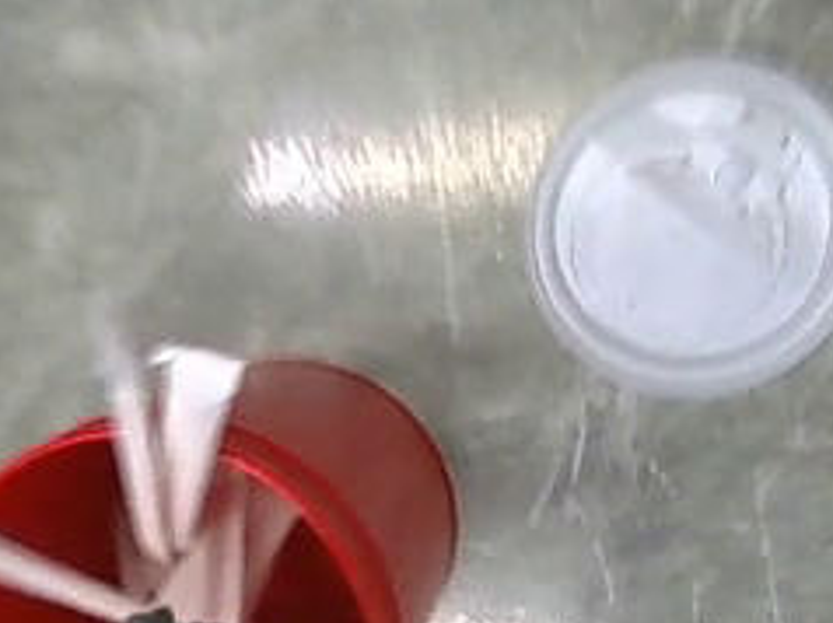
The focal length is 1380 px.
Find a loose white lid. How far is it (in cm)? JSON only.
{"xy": [701, 229], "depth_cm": 39.0}
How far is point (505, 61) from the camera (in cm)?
39.8
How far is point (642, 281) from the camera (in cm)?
39.7
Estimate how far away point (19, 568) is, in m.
0.29
